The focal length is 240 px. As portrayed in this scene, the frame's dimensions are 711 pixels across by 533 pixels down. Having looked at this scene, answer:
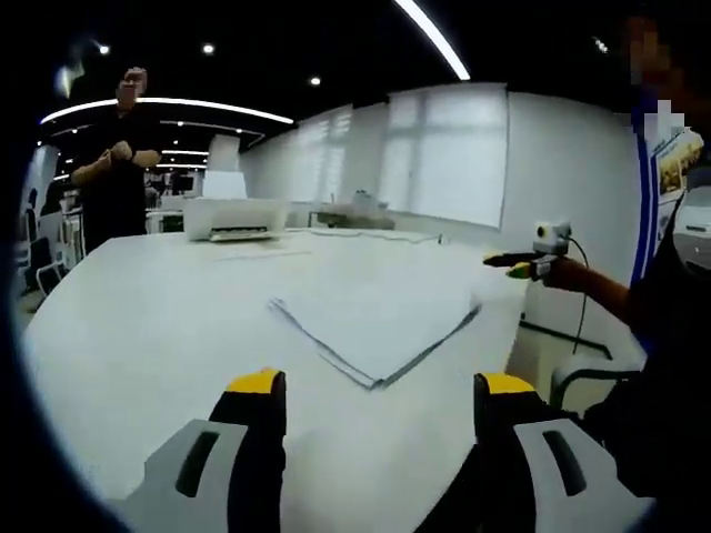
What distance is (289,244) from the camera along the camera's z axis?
29.96 inches

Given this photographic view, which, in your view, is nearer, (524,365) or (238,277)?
(238,277)

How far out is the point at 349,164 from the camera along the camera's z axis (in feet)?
10.938

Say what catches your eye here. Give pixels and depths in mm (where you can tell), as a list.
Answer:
- white worktop [144, 333]
- white printer [233, 217]: 733 mm

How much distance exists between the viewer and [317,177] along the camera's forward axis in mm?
3763

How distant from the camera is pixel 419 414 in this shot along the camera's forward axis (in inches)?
5.84

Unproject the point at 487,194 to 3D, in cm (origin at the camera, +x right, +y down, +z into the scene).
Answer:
(118.2, -77.2, 222.6)

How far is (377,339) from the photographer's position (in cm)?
25.4

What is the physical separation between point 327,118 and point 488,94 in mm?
2790

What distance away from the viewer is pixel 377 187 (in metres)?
3.069

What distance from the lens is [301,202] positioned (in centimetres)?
402.1

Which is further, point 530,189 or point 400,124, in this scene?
point 400,124

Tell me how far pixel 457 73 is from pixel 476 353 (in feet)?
9.288

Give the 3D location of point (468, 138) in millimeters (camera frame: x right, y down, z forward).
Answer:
(1052, -1474, 2248)

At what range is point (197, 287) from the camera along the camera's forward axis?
30.0 cm

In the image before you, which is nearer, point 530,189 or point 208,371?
point 208,371

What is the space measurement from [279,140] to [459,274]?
542.2 centimetres

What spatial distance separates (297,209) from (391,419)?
431.8cm
